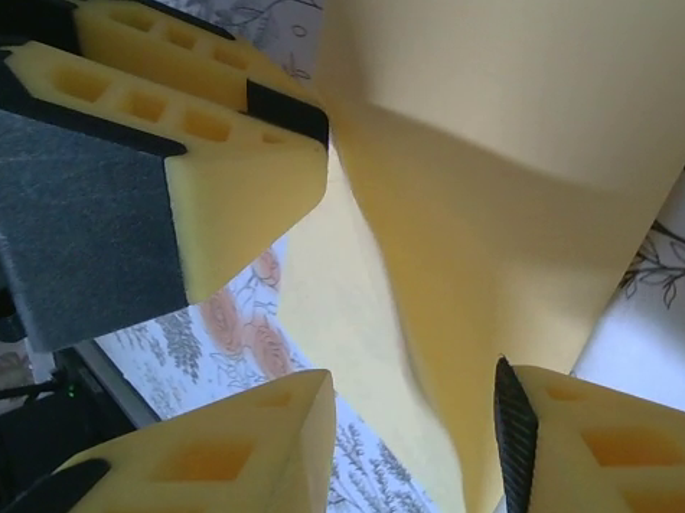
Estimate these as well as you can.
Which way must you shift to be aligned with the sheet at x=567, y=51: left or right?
Right for the sheet at x=567, y=51.

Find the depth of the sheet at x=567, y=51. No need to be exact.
The sheet at x=567, y=51 sits about 4 inches away.

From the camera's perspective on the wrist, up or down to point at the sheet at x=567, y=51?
Up, as the camera sees it.

